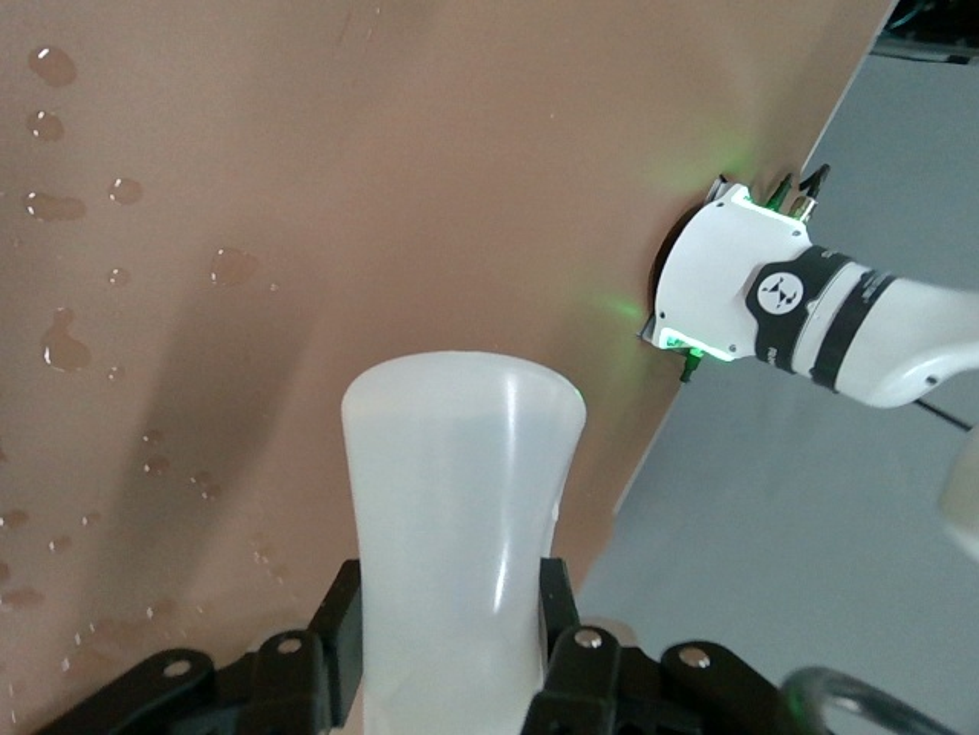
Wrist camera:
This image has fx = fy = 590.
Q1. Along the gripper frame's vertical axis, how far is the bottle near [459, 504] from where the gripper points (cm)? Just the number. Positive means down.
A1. -3

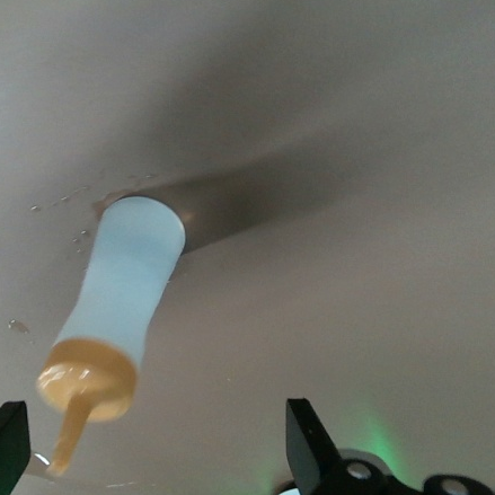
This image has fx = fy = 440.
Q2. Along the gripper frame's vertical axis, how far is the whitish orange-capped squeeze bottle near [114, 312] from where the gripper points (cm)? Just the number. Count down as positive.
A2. -1

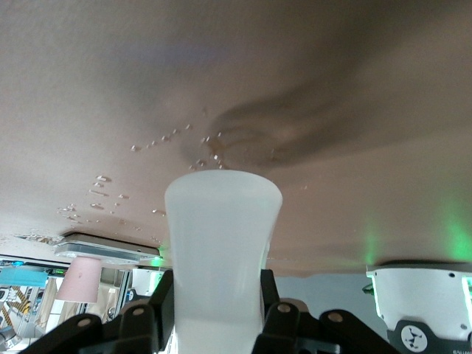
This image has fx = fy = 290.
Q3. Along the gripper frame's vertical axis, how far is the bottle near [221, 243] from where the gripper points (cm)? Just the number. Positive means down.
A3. -3

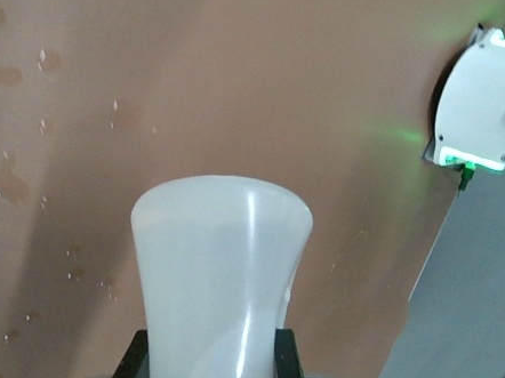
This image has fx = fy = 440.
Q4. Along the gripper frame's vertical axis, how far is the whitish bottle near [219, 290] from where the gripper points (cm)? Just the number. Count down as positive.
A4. -3

